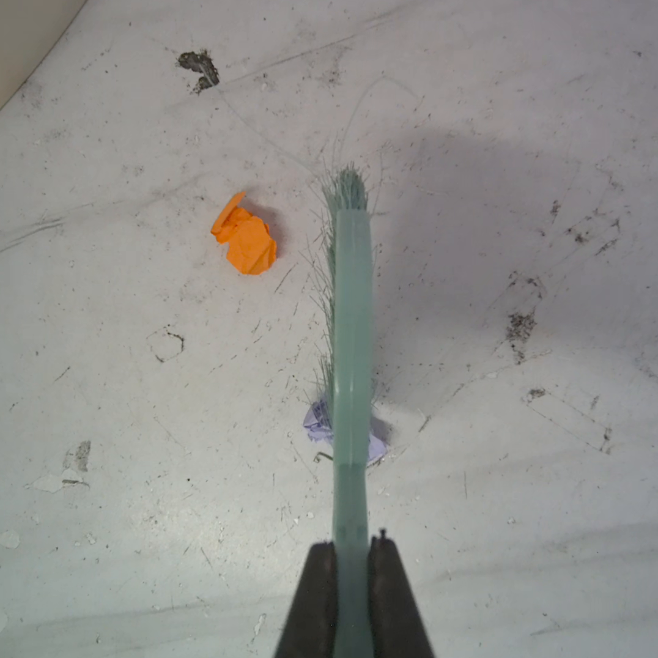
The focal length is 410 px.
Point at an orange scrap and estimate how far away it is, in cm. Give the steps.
Location: (240, 227)
Edges: (224, 209), (266, 269)
Apparent span = √((266 − 224)² + (269 − 209)²) = 73 px
Physical span ≈ 4.4 cm
Distance = focal length × physical span / apparent span = 410 × 4.4 / 73 = 24.7 cm
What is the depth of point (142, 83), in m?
0.274
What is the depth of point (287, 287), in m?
0.255
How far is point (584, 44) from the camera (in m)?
0.245
